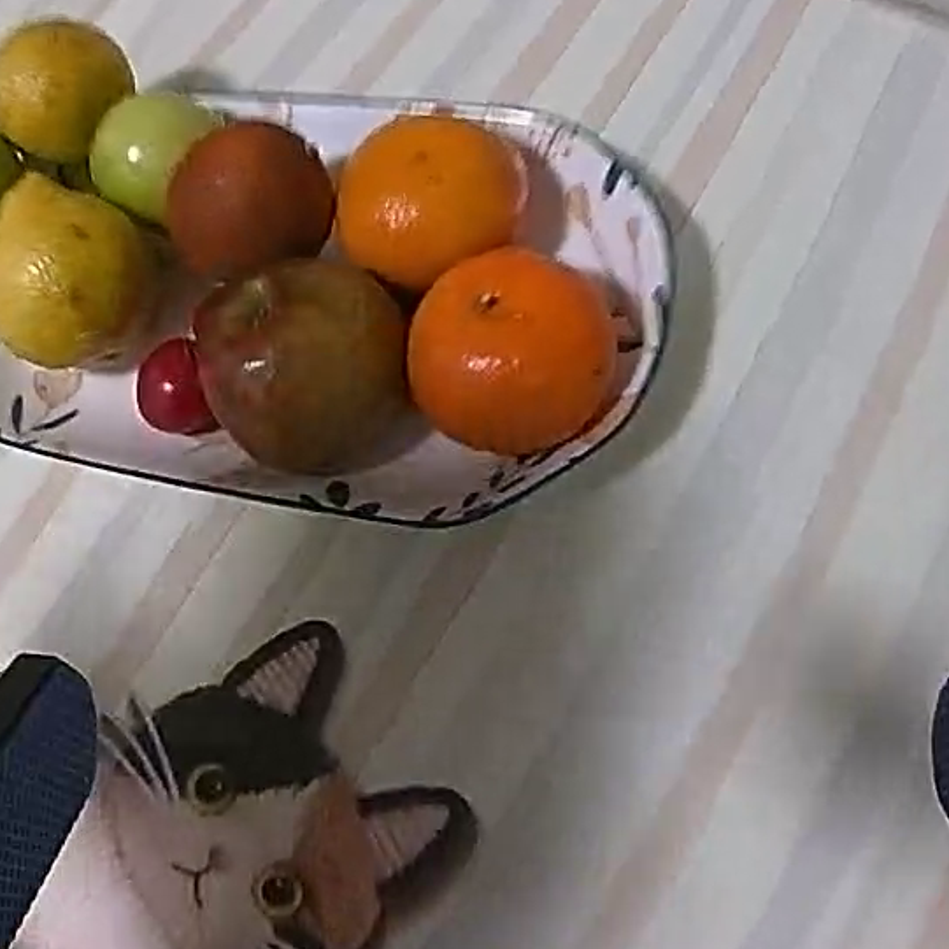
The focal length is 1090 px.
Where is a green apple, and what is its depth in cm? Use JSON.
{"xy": [142, 135], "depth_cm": 35.7}
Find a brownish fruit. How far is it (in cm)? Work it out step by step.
Position in the image: (307, 341)
Opposite edges: (298, 258), (303, 472)
Size in pixels = √((303 - 298)² + (472 - 258)²) = 214 px
Real size ≈ 6.2 cm
Distance from the camera = focal length × real size / size in pixels = 1090 × 6.2 / 214 = 31.6 cm
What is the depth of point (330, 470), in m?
0.323
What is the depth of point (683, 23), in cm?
42.2
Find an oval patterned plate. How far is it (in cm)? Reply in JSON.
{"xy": [590, 207], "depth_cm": 36.1}
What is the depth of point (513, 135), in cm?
37.4
